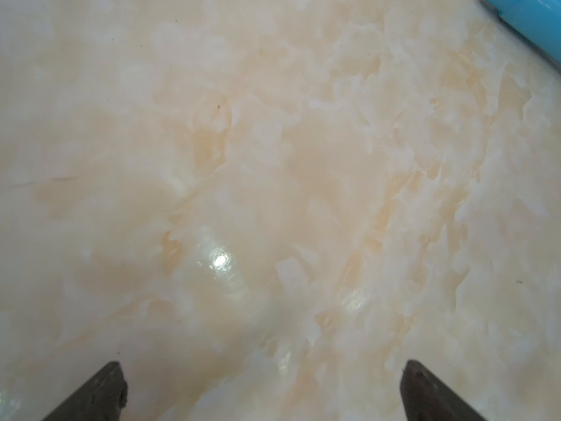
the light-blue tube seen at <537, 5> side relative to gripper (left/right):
right
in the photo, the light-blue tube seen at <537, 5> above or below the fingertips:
above
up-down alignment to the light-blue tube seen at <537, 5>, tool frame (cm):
12.3 up
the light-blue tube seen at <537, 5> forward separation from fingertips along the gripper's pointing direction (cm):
18.1
